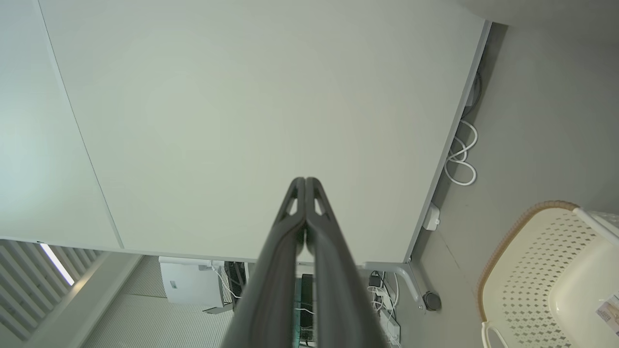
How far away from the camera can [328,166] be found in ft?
2.56

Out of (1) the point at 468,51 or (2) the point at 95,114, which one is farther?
(2) the point at 95,114

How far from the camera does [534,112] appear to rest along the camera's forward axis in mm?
523

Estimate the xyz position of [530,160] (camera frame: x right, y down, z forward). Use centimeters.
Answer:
(51.5, -2.6, 53.0)

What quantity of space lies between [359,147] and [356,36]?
0.31 meters

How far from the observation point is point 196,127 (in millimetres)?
719

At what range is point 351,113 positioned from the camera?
2.284 feet

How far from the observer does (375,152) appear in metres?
0.75

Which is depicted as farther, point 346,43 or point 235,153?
point 235,153

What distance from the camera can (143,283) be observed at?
2.31m

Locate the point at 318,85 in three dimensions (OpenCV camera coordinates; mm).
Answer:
(27, -241, 660)

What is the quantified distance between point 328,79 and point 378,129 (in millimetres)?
213

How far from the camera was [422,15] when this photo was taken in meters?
0.58

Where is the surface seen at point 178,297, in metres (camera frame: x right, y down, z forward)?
(-0.618, 0.595, 1.103)

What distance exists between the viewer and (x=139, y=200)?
33.48 inches

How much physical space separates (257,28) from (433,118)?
0.55 meters

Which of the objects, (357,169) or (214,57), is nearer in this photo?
(214,57)

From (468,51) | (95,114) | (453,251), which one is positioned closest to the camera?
(468,51)

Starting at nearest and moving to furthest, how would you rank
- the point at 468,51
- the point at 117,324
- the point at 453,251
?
1. the point at 468,51
2. the point at 453,251
3. the point at 117,324

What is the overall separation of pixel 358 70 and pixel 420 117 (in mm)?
234

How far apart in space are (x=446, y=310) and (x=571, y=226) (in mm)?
604

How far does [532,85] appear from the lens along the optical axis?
52.8 centimetres

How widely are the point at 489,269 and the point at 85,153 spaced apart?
3.759ft
